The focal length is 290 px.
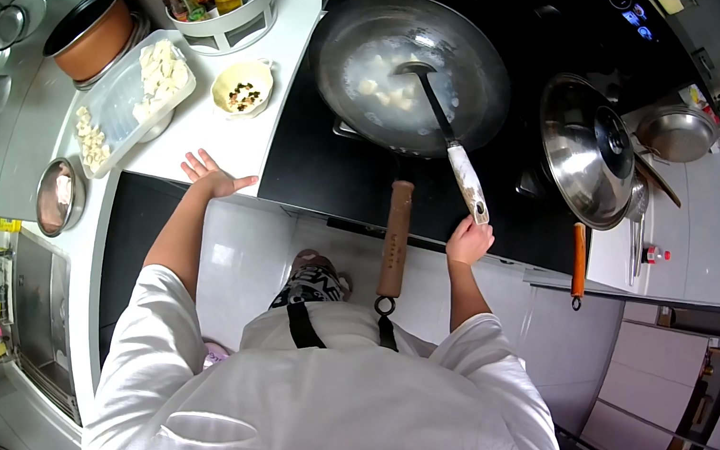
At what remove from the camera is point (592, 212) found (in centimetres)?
51.1

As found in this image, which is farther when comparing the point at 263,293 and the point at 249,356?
the point at 263,293

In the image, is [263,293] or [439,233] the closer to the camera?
[439,233]

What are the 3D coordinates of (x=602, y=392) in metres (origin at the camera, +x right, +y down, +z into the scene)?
(1.881, 1.265, 1.373)

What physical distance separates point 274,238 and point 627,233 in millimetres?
1455

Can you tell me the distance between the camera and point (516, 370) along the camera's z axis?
279 millimetres

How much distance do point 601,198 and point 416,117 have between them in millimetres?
468

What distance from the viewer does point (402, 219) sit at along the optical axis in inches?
14.90

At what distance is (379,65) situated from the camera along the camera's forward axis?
0.50 meters

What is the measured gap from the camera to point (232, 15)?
0.46 m

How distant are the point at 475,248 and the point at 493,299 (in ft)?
3.58

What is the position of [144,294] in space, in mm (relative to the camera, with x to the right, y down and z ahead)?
(-221, 69, 234)

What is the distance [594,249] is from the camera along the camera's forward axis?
66.8 centimetres

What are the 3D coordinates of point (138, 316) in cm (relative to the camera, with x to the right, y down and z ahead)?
(-21.9, 8.9, 21.7)

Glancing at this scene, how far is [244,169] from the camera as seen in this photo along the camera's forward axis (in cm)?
54.7

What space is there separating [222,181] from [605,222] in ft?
2.70

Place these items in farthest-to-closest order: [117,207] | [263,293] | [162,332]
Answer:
[263,293] → [117,207] → [162,332]

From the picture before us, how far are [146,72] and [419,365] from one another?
2.237 feet

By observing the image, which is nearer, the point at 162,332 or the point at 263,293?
the point at 162,332

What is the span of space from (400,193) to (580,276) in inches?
15.85

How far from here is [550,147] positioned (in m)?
0.47

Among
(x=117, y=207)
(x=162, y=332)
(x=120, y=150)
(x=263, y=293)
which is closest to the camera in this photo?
(x=162, y=332)

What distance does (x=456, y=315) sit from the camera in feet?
1.54
